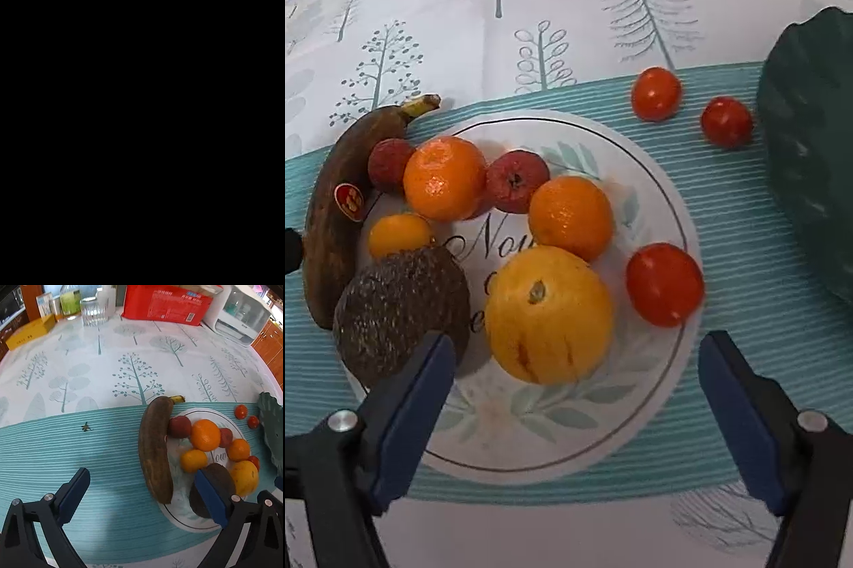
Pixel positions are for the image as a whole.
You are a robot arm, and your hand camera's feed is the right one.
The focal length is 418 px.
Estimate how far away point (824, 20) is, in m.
0.212
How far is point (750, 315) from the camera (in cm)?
17.9
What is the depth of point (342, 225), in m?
0.209
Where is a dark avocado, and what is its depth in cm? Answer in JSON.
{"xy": [401, 313], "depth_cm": 15.3}
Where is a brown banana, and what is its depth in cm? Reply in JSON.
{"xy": [336, 206], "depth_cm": 20.7}
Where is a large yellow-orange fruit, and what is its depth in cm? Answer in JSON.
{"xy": [549, 315], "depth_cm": 14.5}
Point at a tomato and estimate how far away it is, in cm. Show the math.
Position in the image: (665, 284)
Opposite edges: (633, 254), (693, 313)
Span in pixels = sqrt((693 - 633)^2 + (313 - 254)^2) = 84 px
True span ≈ 3.6 cm
Depth = focal length * true span / span in pixels = 418 * 3.6 / 84 = 17.9 cm
